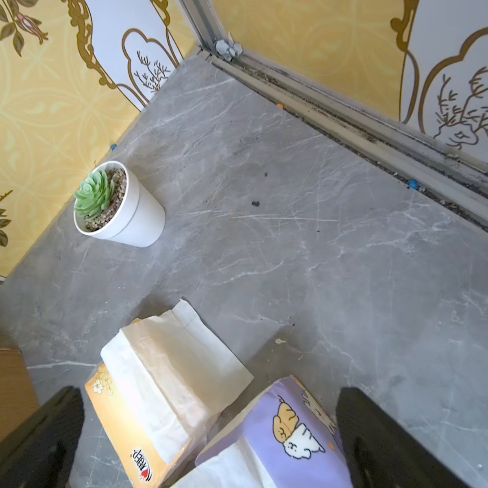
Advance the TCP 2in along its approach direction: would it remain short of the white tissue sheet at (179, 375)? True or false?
True.
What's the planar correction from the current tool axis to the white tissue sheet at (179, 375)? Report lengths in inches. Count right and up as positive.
(-1.1, -5.4)
